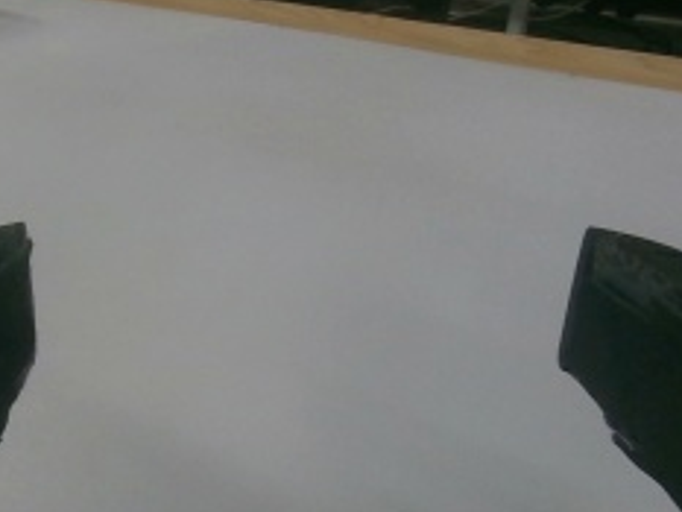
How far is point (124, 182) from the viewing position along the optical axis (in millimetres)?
314

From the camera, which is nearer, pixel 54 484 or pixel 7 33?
pixel 54 484

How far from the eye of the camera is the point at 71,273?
26.2 cm

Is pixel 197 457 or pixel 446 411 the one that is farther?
pixel 446 411

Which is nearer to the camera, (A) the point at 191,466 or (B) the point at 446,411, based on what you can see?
(A) the point at 191,466

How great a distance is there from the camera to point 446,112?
37.6cm

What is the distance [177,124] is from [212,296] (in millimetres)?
146

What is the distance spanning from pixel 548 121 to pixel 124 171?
0.765ft

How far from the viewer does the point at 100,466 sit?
0.647 ft

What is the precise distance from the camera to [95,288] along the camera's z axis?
25.7cm

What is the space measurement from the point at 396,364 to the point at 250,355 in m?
0.053

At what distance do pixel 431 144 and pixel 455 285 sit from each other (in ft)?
0.350

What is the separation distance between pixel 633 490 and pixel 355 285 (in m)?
0.114

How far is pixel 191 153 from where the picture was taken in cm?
33.6

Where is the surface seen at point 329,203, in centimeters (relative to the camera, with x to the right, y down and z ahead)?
(-0.7, -2.5, 30.7)

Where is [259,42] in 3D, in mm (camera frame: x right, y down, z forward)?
(-59, -154, 450)

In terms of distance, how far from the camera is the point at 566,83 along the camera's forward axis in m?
0.405

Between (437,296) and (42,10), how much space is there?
438 millimetres

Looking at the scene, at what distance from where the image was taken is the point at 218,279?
0.868 ft

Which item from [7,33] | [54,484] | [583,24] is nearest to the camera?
[54,484]

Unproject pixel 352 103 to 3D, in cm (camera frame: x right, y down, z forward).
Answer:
(0.6, -9.1, 38.1)

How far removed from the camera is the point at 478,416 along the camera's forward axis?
0.727ft

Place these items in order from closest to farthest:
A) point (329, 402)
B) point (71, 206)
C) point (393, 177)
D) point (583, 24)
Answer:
point (329, 402) → point (71, 206) → point (393, 177) → point (583, 24)
